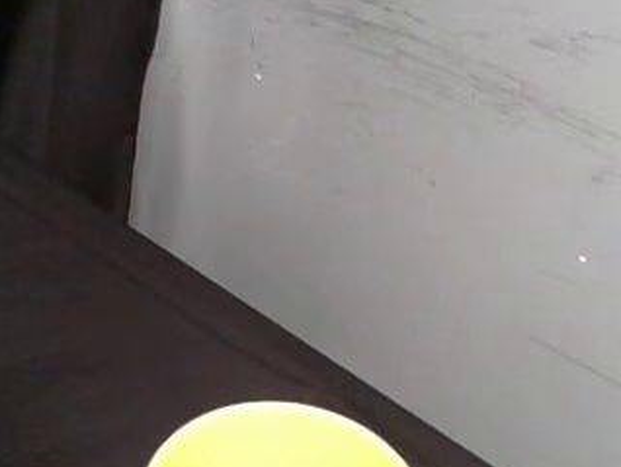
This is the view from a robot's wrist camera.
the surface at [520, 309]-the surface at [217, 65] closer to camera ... The surface at [520, 309]
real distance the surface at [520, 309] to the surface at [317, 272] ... 0.240 meters
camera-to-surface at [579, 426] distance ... 0.708 meters
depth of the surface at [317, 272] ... 0.877 meters
